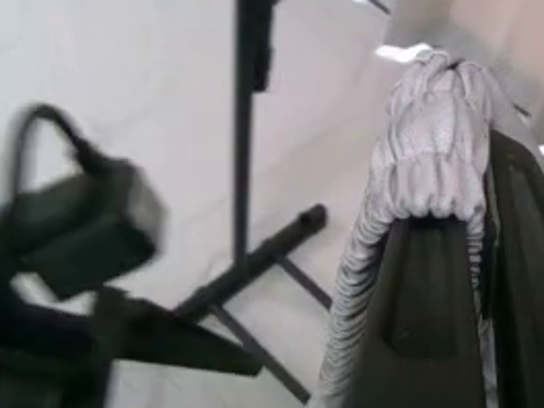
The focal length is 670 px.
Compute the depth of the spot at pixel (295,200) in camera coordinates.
130.1 centimeters
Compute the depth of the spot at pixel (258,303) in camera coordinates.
117.3 centimeters
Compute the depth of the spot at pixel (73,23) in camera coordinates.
154.9 centimeters
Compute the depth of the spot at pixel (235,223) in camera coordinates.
104.8 centimeters
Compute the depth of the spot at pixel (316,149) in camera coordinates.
137.6 centimeters
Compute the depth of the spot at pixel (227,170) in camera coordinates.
133.5 centimeters
